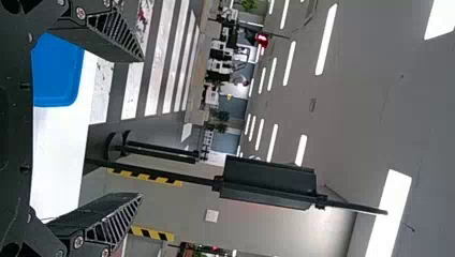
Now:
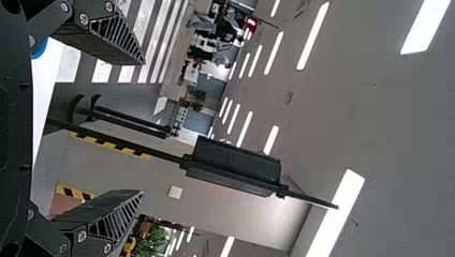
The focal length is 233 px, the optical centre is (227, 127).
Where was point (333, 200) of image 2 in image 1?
[379, 206]
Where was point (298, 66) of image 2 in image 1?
[317, 72]
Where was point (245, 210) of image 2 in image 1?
[285, 226]
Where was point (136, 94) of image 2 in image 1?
[163, 125]
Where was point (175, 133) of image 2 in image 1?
[204, 157]
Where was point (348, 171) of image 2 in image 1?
[390, 172]
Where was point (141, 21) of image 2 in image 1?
[158, 57]
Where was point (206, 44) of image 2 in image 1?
[222, 66]
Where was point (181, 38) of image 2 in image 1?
[198, 64]
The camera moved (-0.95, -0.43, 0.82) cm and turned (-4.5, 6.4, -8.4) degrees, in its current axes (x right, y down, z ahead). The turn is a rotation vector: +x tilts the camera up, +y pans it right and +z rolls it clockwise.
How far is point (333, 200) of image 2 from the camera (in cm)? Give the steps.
Match in image 1: (379, 206)
Lens distortion: small
Without the rotation = (379, 206) rotated by (4.5, -6.4, 8.4) degrees = (331, 200)
Shift in x = 331 - 333 = -2 px, too small to triangulate
Depth by eye ~ 234.6 cm
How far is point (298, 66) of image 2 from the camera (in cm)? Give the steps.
Match in image 1: (317, 72)
Lens distortion: small
Without the rotation = (317, 72) rotated by (4.5, -6.4, 8.4) degrees = (298, 67)
Shift in y = 67 - 66 = 1 px, too small to triangulate
Depth by eye ~ 442.5 cm
